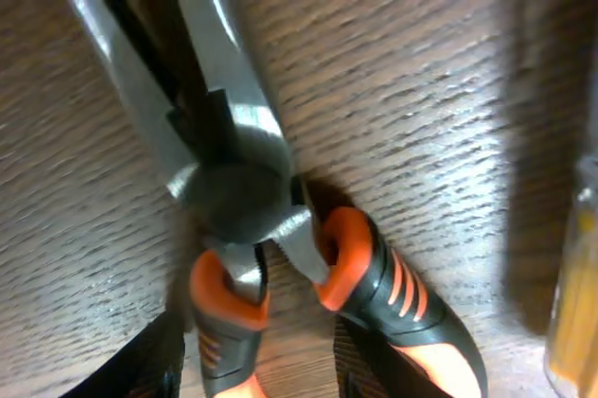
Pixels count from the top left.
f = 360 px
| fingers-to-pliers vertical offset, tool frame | 5.2 cm up. |
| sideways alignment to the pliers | 0.6 cm left. |
